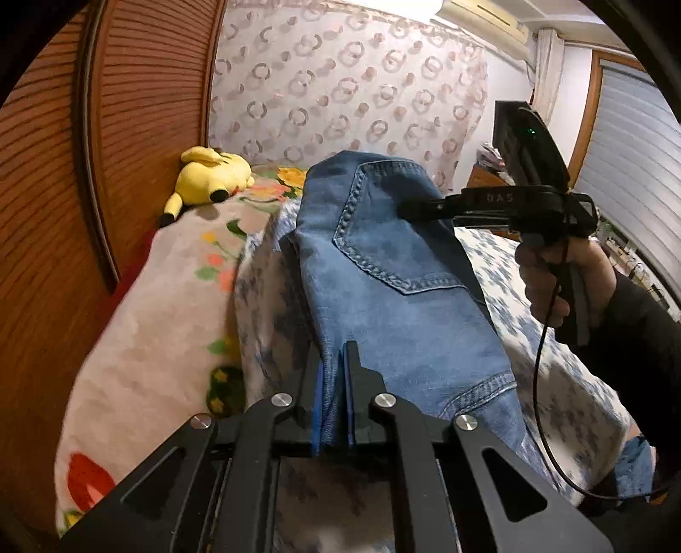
How much distance separates the camera from the yellow plush toy at (211, 175)?
It's roughly 72.9 centimeters from the lens.
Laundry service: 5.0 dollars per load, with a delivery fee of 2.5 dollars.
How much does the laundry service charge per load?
It charges 5.0 dollars per load.
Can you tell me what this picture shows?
A black gripper holds up a piece of blue denim clothing over a bed with patterned covers and a yellow plush toy, while a hand on the right grips a black handheld device.
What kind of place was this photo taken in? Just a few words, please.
A bedroom, over a bed
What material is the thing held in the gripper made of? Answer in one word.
Denim
Relative to the camera, is the floral blanket at (170, 298) farther off than the jeans at (396, 272)?
yes
